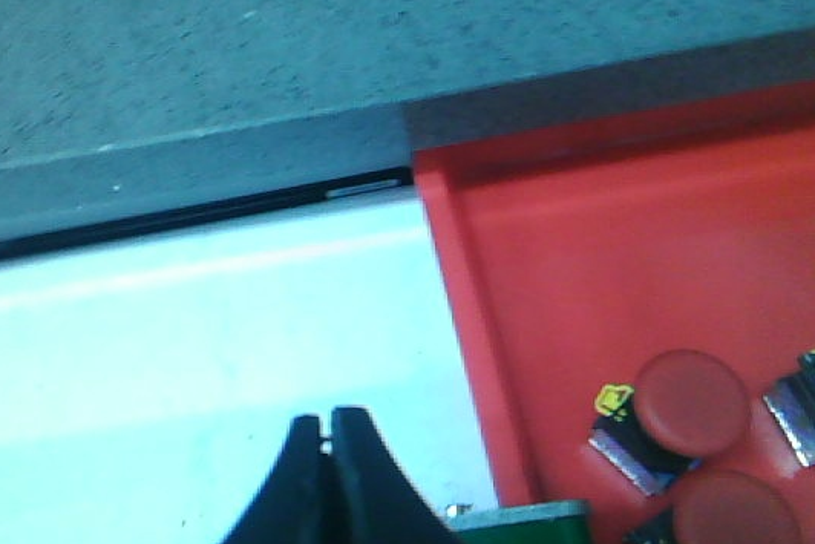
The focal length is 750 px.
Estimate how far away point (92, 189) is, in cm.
33.4
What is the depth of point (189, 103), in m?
0.32
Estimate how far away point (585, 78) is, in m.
0.31
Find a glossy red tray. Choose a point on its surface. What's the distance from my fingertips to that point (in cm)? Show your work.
Where the fingertips would meet: at (342, 471), depth ≈ 11.7 cm
Glossy red tray: at (605, 244), depth ≈ 36.8 cm
Ahead = object depth - fingertip depth = 36.8 - 11.7 = 25.1 cm
Right of the fingertips ≈ 13.4 cm
Down from the fingertips ≈ -4.1 cm
Distance = sqrt(ahead^2 + right^2 + down^2) = sqrt(25.1^2 + 13.4^2 + (-4.1)^2) = 28.7 cm
